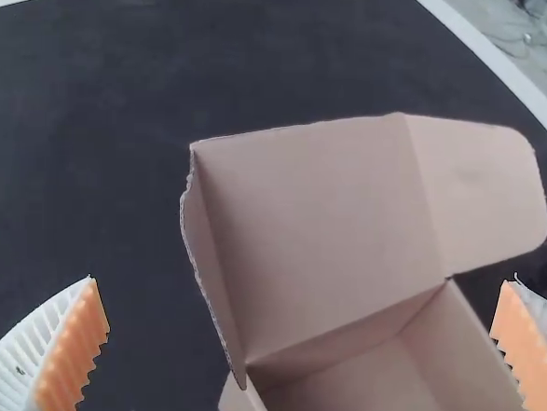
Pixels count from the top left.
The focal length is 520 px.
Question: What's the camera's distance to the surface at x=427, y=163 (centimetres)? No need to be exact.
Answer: 34cm.

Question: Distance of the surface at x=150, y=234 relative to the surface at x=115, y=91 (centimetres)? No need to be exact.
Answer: About 19cm.

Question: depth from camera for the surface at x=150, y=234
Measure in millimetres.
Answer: Looks like 423mm.

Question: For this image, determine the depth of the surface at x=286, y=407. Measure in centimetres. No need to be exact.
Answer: 35cm.

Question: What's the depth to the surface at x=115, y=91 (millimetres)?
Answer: The surface at x=115, y=91 sits about 524mm away.

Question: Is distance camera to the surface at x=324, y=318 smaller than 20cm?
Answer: No.

